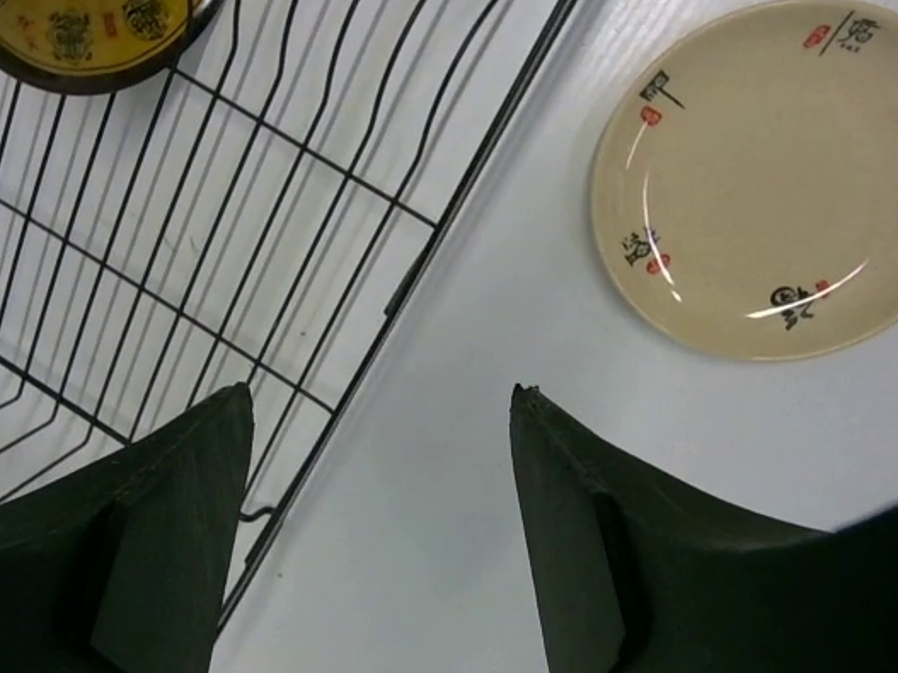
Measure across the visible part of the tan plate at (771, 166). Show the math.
Physical size ≈ 15.2 cm
Opposite edges: (769, 4), (769, 358)
Size in pixels = 358 - 4 = 354 px
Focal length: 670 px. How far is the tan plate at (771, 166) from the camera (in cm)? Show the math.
Depth = focal length * physical size / size in pixels = 670 * 15.2 / 354 = 28.8 cm
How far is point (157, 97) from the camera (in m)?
0.356
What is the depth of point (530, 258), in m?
0.331
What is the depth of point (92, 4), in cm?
28.9
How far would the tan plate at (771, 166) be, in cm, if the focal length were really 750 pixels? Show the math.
Depth = focal length * physical size / size in pixels = 750 * 15.2 / 354 = 32.2 cm
